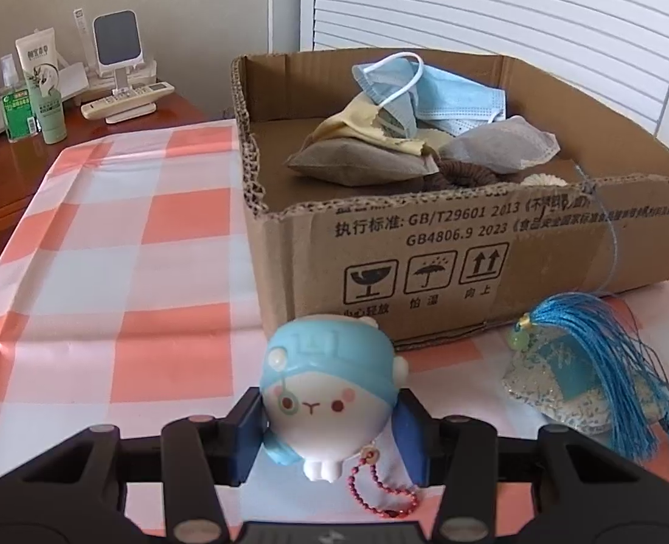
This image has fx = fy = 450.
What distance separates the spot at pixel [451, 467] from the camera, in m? 0.078 metres.
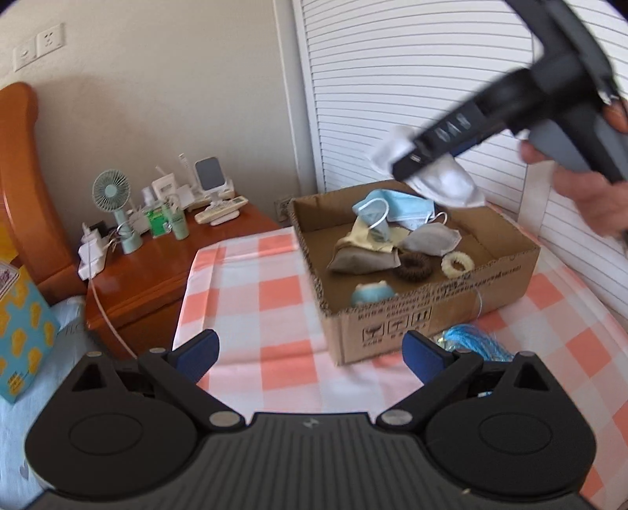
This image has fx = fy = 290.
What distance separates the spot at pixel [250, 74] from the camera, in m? 0.785 metres.
